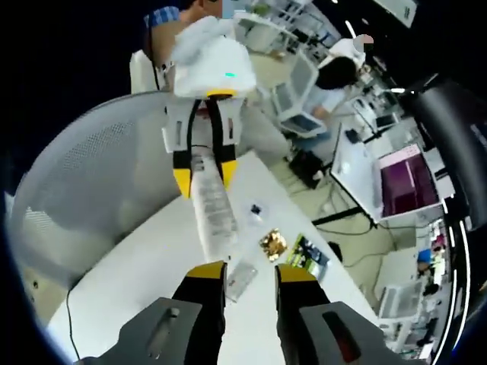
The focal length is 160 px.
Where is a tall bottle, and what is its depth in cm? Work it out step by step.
Pixel: (215, 220)
Endpoints: (194, 207), (229, 200)
Apparent size = √((229 − 194)² + (207 − 200)²) = 36 px
Actual size ≈ 4.3 cm
Depth = focal length × actual size / apparent size = 160 × 4.3 / 36 = 19.1 cm
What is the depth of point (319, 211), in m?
1.574
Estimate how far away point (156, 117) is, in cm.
19.9
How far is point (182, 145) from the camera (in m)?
0.163
